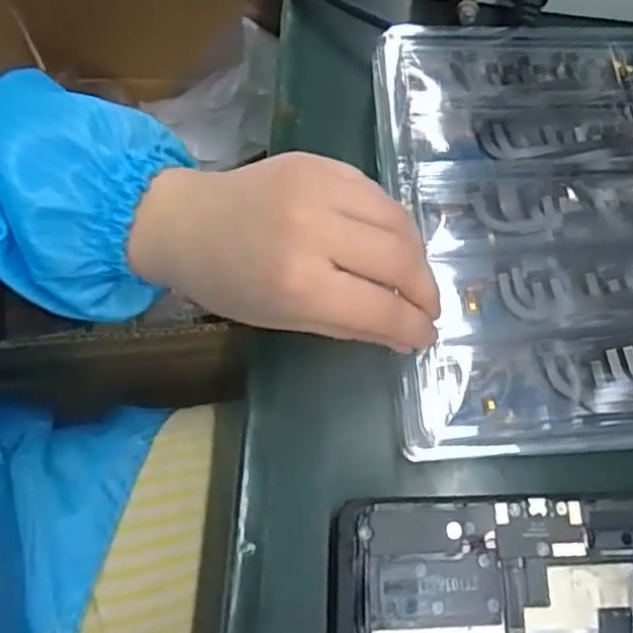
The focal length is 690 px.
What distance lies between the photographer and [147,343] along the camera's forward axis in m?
0.547

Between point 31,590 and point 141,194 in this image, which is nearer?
point 141,194

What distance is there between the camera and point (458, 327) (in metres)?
0.309

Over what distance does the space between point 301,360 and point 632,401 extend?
0.529ft

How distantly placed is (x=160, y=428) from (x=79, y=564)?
0.342 ft

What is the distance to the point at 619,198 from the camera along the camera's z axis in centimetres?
33.2

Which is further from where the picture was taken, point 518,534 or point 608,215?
point 608,215

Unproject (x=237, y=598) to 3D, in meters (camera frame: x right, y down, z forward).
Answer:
(-0.031, 0.117, 0.316)

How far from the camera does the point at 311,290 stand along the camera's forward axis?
10.07 inches

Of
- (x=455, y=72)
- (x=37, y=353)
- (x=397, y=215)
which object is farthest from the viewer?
(x=37, y=353)

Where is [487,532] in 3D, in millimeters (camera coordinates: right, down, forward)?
(71, 87, 290)

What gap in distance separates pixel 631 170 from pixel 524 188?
0.194ft

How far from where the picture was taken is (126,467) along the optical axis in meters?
0.515

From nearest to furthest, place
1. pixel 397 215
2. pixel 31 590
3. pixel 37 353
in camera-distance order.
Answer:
pixel 397 215, pixel 31 590, pixel 37 353

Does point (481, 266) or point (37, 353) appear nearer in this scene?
point (481, 266)

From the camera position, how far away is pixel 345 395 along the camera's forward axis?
36.8 centimetres

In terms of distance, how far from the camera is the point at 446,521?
29.1 cm

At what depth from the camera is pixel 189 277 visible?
0.287m

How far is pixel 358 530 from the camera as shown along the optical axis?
0.294 m

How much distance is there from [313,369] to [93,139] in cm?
15.4

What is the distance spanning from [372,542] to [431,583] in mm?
28

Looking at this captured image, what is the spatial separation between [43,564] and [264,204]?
30.3 centimetres

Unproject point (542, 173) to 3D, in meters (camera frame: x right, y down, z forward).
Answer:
(0.117, -0.074, 0.339)
